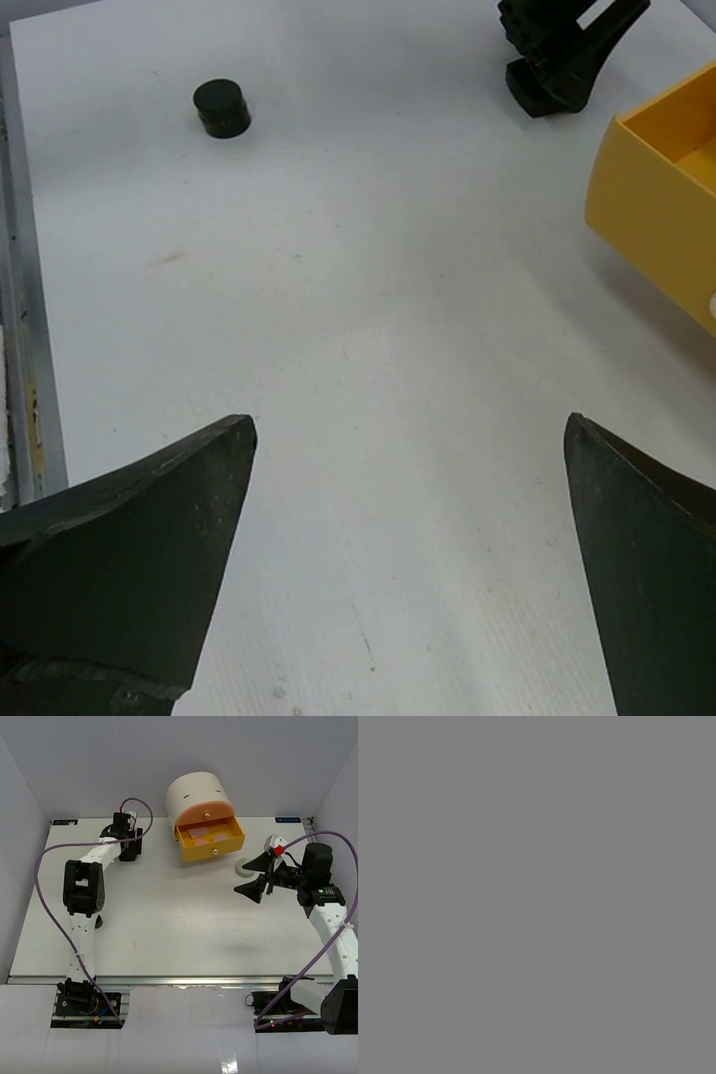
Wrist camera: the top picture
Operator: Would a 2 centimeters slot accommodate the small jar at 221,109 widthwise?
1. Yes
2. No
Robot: 2.
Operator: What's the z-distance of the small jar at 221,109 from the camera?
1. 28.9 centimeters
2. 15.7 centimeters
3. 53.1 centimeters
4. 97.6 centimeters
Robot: 3.
